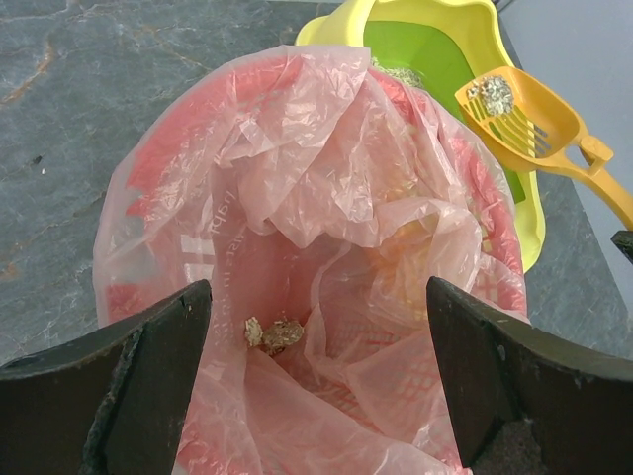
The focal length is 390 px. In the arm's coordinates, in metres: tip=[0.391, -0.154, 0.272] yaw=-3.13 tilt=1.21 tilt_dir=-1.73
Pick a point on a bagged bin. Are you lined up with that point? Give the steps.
Bagged bin: at (309, 183)
Spot straight below the gripper: (226, 326)
Gap right in the image ≈ 0.028 m
Gap up in the image ≈ 0.083 m
Image right, in the arm's axes = (cos(yaw), sin(yaw)) = (cos(-3.13), sin(-3.13)) = (-1.000, -0.012)
Image up, in the arm's axes = (-sin(yaw), cos(yaw)) = (0.012, -1.000)
Move = gap right · image right + gap up · image up = 0.028 · (-1.000, -0.012) + 0.083 · (0.012, -1.000) = (-0.027, -0.083) m
Goal = tip + move = (0.391, -0.154) + (-0.027, -0.083) = (0.364, -0.237) m
Length of the move = √((-0.027)² + (-0.083)²) = 0.087 m
Lined up (within 0.02 m)? 0.087 ≥ 0.02, so no
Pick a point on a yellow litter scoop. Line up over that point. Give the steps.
Yellow litter scoop: at (528, 133)
Spot straight below the gripper: (226, 326)
Gap right in the image ≈ 0.248 m
Gap up in the image ≈ 0.177 m
Image right, in the arm's axes = (cos(yaw), sin(yaw)) = (cos(-3.13), sin(-3.13)) = (-1.000, -0.012)
Image up, in the arm's axes = (-sin(yaw), cos(yaw)) = (0.012, -1.000)
Move = gap right · image right + gap up · image up = 0.248 · (-1.000, -0.012) + 0.177 · (0.012, -1.000) = (-0.246, -0.180) m
Goal = tip + move = (0.391, -0.154) + (-0.246, -0.180) = (0.145, -0.334) m
Length of the move = √((-0.246)² + (-0.180)²) = 0.305 m
Lined up before the move (within 0.02 m)? 0.305 ≥ 0.02, so no
